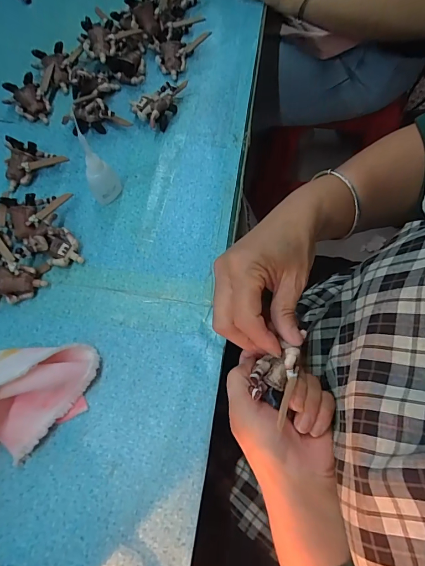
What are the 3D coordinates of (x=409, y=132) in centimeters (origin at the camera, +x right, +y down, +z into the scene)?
(19.7, -15.1, 35.9)

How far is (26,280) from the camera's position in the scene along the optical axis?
0.368m

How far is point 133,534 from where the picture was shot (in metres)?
0.310

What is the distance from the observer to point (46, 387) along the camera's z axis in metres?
0.323

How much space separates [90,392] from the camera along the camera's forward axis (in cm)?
34.8

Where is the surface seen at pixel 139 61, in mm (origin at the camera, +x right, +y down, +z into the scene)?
(-96, -294, 475)

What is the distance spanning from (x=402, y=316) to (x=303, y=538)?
0.158 meters

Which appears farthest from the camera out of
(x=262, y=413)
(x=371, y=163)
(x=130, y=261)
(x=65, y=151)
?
(x=65, y=151)

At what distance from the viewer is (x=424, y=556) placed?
0.169m

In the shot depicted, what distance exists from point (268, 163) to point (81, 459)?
990mm

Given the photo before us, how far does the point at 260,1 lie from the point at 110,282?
1.601 feet

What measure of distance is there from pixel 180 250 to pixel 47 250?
0.140m

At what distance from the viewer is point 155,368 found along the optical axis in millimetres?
357

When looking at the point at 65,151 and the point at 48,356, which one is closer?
the point at 48,356

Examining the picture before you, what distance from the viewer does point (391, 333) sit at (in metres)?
0.229

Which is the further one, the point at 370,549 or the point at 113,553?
the point at 113,553

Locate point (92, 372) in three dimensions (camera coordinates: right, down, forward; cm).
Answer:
(-11.4, 8.5, 34.1)

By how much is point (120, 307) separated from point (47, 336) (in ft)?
0.261

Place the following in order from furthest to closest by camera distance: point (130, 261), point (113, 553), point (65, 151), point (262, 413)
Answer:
1. point (65, 151)
2. point (130, 261)
3. point (113, 553)
4. point (262, 413)

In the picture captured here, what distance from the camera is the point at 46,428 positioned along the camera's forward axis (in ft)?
1.060

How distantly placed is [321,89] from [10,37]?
0.553 m

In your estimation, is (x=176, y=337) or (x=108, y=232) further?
(x=108, y=232)

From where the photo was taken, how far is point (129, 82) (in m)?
0.480
